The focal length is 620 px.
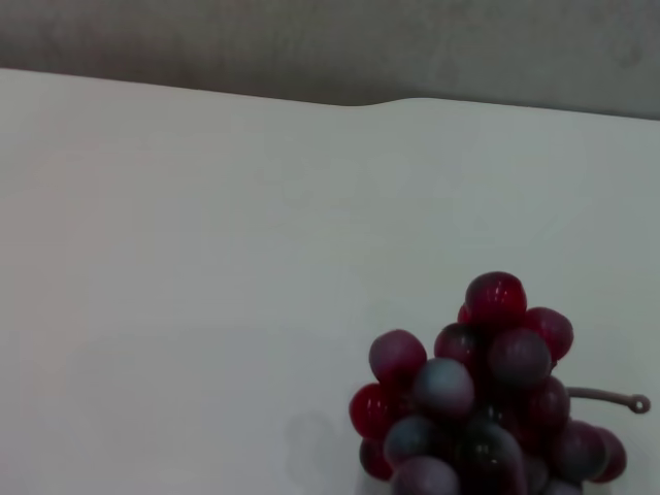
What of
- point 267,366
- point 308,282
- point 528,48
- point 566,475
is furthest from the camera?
point 528,48

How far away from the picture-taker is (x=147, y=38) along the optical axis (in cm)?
47.7

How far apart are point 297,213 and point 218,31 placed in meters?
0.19

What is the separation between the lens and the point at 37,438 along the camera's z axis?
246 millimetres

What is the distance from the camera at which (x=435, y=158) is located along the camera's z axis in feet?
1.30

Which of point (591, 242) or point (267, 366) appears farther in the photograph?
point (591, 242)

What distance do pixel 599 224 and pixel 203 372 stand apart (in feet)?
0.75

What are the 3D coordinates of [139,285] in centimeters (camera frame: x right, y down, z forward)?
(-9.7, 1.8, 31.0)

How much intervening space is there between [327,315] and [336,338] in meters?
0.01

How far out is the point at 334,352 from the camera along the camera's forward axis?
27.9 centimetres

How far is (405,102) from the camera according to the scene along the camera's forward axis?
1.467 feet

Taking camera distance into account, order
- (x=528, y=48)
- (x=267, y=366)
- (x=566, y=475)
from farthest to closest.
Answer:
(x=528, y=48) → (x=267, y=366) → (x=566, y=475)

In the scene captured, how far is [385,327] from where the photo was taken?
29.0cm

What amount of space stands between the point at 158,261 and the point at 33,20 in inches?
11.29

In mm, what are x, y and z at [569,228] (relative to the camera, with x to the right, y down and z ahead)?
(128, -11, 347)

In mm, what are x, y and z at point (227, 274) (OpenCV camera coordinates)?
(-56, 13, 316)

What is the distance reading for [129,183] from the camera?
0.37 meters

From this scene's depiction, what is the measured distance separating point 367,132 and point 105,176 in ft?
0.55

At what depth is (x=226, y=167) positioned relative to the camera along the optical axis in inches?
15.25

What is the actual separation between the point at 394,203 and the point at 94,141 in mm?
200

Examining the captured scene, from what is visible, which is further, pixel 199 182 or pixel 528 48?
pixel 528 48

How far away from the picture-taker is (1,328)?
288 mm

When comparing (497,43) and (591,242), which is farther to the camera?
(497,43)
